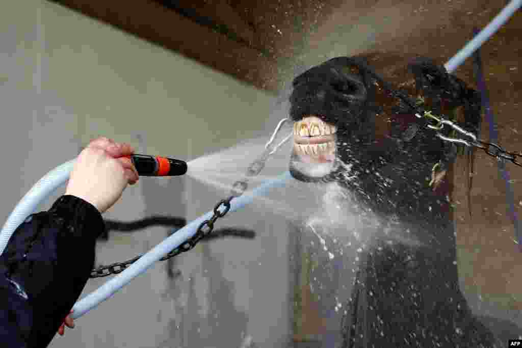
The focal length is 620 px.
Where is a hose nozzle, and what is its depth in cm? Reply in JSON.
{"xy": [157, 165], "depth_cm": 110.9}
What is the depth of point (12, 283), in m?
0.847
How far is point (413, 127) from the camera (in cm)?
124.2
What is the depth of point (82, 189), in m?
0.932
